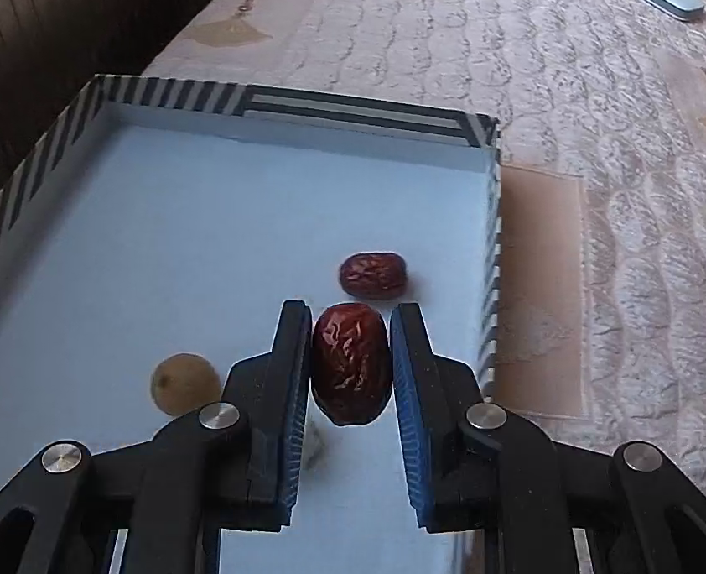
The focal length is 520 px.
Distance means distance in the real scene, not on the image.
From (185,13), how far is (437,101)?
16.73 inches

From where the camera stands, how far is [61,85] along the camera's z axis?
375mm

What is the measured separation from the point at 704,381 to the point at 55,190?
33.2 centimetres

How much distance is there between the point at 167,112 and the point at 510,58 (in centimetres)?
23.1

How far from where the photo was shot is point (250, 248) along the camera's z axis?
23.1 centimetres

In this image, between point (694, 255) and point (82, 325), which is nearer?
point (82, 325)

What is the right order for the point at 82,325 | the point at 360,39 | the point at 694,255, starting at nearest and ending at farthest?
the point at 82,325, the point at 694,255, the point at 360,39

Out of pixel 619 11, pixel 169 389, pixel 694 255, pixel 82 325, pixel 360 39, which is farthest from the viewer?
pixel 619 11

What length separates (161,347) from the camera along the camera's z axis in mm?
203

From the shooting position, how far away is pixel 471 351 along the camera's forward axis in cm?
20.2

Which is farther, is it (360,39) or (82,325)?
(360,39)

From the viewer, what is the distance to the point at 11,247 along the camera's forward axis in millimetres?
214

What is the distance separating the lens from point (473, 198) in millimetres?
247

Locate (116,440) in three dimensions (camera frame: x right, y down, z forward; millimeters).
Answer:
(-90, 63, 181)

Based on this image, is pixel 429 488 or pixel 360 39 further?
pixel 360 39

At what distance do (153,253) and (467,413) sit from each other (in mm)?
185

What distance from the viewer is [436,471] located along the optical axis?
0.08m

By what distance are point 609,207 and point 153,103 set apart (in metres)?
0.26

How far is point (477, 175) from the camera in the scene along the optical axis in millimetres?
254

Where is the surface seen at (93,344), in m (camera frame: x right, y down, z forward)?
(-0.110, 0.028, 0.202)

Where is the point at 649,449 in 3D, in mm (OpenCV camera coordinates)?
(48, 29, 72)

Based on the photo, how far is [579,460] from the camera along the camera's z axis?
0.08 m

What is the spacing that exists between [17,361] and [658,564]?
0.771 ft
